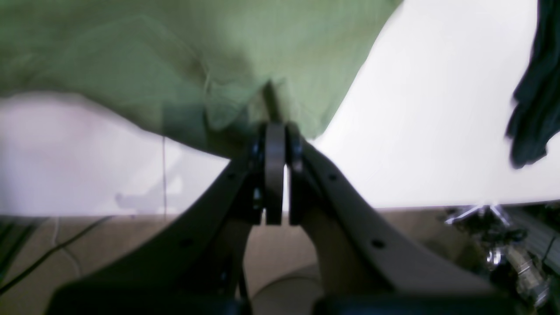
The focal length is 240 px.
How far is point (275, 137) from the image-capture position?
3.67 inches

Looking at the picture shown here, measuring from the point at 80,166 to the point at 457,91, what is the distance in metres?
0.364

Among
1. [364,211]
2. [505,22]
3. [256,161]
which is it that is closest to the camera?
[364,211]

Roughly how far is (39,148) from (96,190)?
50mm

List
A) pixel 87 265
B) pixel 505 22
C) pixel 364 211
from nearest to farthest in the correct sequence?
pixel 364 211 → pixel 505 22 → pixel 87 265

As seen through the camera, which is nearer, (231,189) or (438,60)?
(231,189)

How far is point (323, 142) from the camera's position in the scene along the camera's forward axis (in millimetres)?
242

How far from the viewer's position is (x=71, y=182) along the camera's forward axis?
194 mm

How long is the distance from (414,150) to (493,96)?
0.105m

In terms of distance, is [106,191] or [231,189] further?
[106,191]

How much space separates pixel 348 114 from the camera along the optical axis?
236 mm

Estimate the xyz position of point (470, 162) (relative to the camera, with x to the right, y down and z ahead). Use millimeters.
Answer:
(250, 7, 313)

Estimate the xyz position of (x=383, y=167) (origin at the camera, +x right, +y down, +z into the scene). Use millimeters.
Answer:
(119, 12, 279)

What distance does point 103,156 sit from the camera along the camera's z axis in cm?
19.2

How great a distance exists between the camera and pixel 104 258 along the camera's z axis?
3.069ft

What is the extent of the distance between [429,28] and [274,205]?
230 mm

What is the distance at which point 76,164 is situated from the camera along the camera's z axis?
0.619 ft

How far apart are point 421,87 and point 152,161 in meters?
0.265

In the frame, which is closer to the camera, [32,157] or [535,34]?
[32,157]

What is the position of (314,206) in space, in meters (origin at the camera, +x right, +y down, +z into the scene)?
(0.011, 0.017, 0.081)

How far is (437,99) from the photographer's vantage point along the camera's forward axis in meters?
0.255

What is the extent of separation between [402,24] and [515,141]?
0.247m

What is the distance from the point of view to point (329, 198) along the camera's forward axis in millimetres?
71
